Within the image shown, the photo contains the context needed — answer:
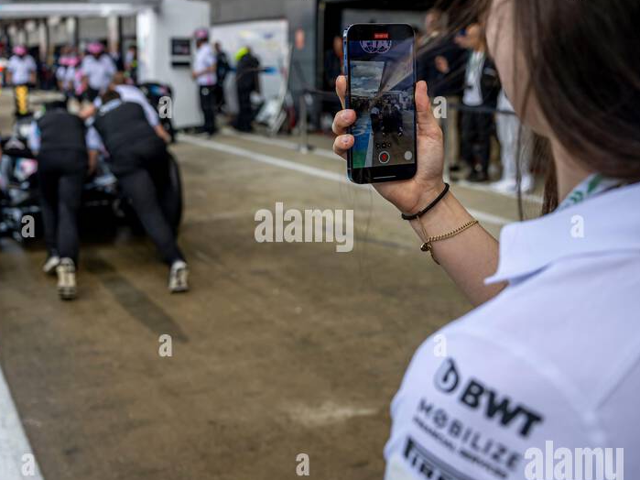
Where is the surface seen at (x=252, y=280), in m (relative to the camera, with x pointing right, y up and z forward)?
(-0.57, -0.35, 6.58)

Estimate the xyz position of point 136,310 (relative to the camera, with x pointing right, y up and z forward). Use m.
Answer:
(-1.41, -0.54, 5.94)

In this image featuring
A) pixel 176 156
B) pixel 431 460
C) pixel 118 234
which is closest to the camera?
pixel 431 460

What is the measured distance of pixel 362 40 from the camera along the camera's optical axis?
150cm

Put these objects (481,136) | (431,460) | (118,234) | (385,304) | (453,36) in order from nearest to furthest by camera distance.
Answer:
(431,460), (453,36), (385,304), (118,234), (481,136)

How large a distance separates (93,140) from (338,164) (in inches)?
215

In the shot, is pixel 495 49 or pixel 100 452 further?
pixel 100 452

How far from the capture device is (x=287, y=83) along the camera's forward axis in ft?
57.0

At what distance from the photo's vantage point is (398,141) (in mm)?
1470

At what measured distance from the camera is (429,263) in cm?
720

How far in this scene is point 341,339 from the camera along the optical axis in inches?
207

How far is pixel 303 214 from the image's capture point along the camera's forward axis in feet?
30.3

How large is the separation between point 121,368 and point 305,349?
3.87 feet

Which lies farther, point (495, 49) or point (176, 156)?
point (176, 156)

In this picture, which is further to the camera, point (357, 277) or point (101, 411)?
point (357, 277)

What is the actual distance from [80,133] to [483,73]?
5.59 m

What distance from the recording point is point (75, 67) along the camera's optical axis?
1818cm

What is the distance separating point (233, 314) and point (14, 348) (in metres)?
1.54

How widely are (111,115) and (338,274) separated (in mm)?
2410

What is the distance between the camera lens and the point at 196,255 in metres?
7.41

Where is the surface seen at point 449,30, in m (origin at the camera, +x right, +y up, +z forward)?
(0.20, 0.32, 1.22)

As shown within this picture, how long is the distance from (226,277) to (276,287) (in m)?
0.55

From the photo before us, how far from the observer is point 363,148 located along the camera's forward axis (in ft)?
4.76
